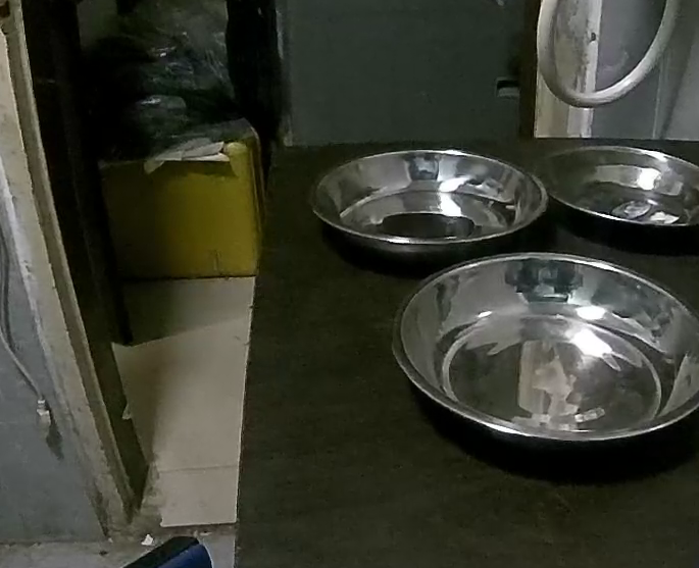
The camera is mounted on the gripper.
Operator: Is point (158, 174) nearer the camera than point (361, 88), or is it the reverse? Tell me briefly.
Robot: Point (361, 88) is in front.
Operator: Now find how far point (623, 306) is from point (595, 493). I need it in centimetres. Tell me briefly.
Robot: Somewhere around 13.7 cm.
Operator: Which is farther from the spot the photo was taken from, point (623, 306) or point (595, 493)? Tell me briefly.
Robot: I'd go with point (623, 306).
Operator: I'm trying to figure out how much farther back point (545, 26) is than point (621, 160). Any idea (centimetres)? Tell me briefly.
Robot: I'd say 16.8 cm.
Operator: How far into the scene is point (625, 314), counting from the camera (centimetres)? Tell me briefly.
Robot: It's roughly 41.5 cm from the lens.
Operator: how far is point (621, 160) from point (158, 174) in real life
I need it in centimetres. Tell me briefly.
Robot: Roughly 143.8 cm in a straight line.
